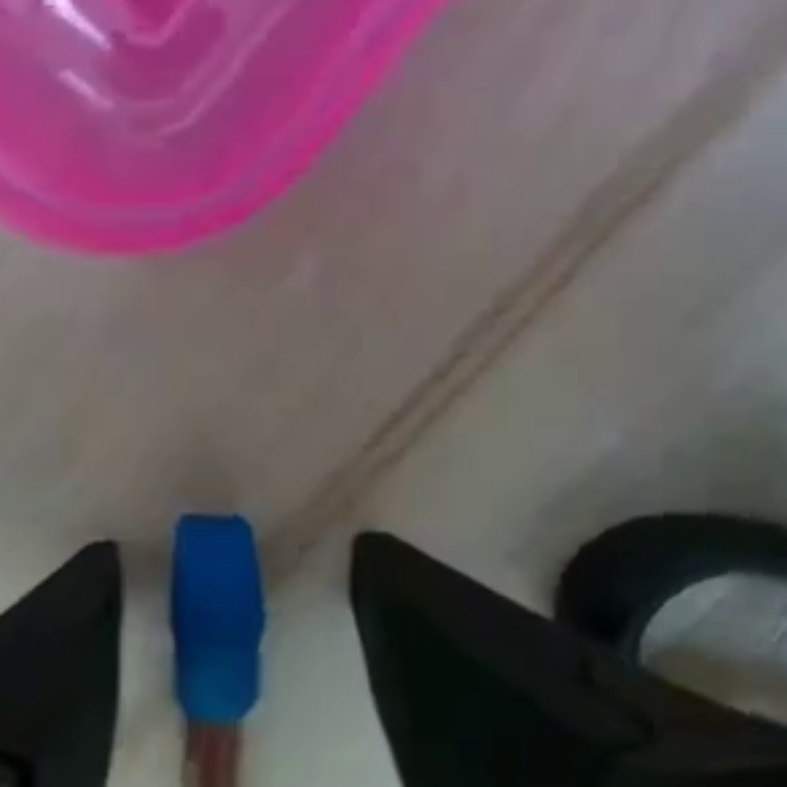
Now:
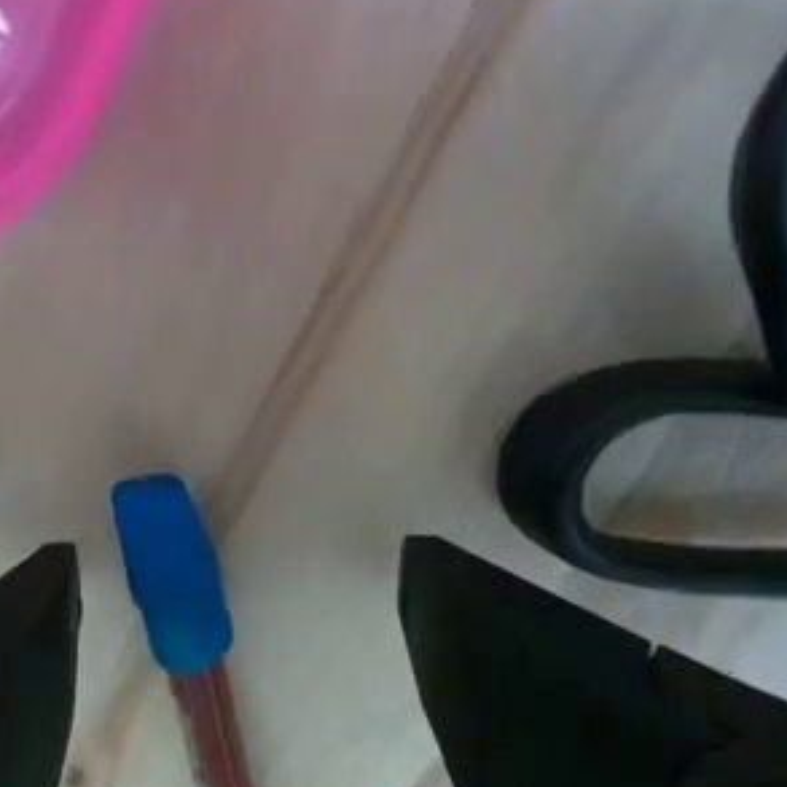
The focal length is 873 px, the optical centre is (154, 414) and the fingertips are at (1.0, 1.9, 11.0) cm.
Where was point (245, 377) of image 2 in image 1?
[328, 435]
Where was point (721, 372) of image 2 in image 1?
out of view
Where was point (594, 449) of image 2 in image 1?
[665, 594]
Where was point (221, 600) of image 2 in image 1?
[257, 655]
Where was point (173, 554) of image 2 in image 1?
[223, 595]
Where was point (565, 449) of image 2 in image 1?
[633, 588]
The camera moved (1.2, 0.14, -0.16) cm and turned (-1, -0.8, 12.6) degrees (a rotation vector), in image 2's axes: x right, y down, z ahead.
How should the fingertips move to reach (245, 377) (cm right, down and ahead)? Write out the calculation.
Match in image 1: (328, 435)
Lens distortion: small
Corrected for the turn = (328, 435) rotated by (1, 0.8, -12.6) degrees = (339, 380)
Shift in x = 339 - 245 = 94 px
Pixels from centre = 339 - 154 = 185 px
Depth = (focal length * move right - pixels from centre * move ahead) / shift = (873 * 1.2 - 185 * (-0.16)) / 94 = (1047.6 - (-29.6)) / 94 = 1077.2 / 94 = 11.5 cm
Right of the camera = (x - centre x) * depth / focal length = (245 - 154) * 11.5 / 873 = 1.2 cm
Down from the camera = (y - centre y) * depth / focal length = (377 - 414) * 11.5 / 873 = -0.5 cm
From the fingertips = (right, down, depth) - fingertips = (1.2, -0.5, 11.5) - (1.0, 1.9, 11.0) = (0.2, -2.4, 0.5) cm
Between the fingers? no
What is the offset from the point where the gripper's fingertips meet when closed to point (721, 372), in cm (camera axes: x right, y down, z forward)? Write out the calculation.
Match in image 1: out of view, so can't triangulate
Depth by eye: about 10.0 cm
Right of the camera = (x - centre x) * depth / focal length = (721 - 154) * 10.0 / 873 = 6.5 cm
Down from the camera = (y - centre y) * depth / focal length = (372 - 414) * 10.0 / 873 = -0.5 cm
From the fingertips = (right, down, depth) - fingertips = (6.5, -0.5, 10.0) - (1.0, 1.9, 11.0) = (5.5, -2.4, -1.0) cm
Between the fingers? no
